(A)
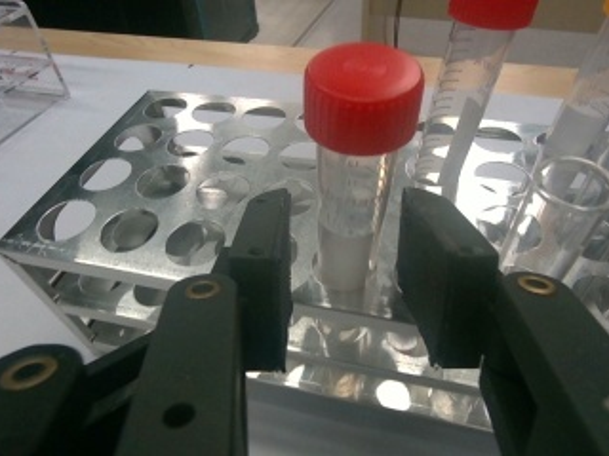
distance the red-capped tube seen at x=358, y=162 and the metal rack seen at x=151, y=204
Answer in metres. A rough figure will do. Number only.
0.09
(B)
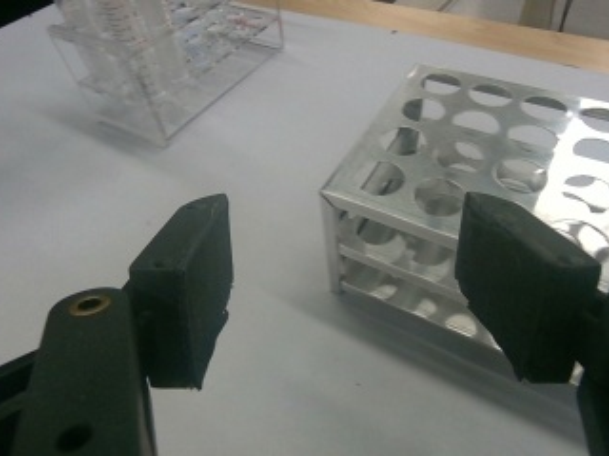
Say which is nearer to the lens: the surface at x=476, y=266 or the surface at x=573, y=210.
surface at x=476, y=266
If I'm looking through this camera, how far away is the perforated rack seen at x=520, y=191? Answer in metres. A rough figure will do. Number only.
0.14
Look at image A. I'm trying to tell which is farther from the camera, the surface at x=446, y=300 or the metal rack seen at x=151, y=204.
metal rack seen at x=151, y=204
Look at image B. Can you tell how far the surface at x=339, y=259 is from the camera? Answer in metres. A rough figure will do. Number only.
0.19
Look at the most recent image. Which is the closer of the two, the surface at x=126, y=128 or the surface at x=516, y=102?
surface at x=516, y=102
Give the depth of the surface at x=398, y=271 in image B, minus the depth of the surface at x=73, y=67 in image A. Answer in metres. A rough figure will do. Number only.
-0.22
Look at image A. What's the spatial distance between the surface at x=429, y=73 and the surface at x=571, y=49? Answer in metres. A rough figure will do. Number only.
1.97
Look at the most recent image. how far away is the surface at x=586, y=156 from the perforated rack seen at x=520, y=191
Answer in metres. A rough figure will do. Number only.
0.04
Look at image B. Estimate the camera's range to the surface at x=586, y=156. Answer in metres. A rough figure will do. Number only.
0.16
